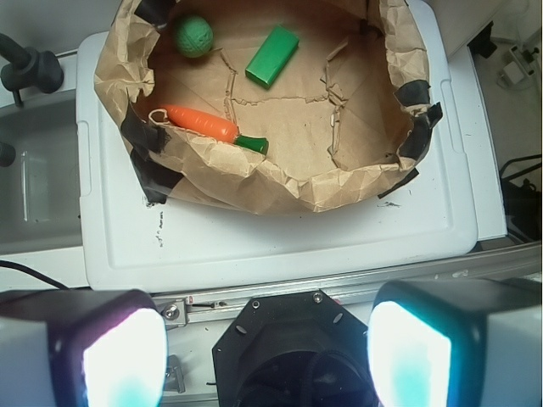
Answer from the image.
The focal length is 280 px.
> Compute the depth of the green ball at (193, 36) in camera coordinates. Reply in plain English.
It's 28.3 centimeters away.
> Say the depth of the spot at pixel (299, 63). Reply in plain English.
That's 30.6 centimeters.
> Where along the depth axis is the spot at pixel (289, 222), counting from the camera? Reply in plain English.
Estimated at 30.7 centimeters.
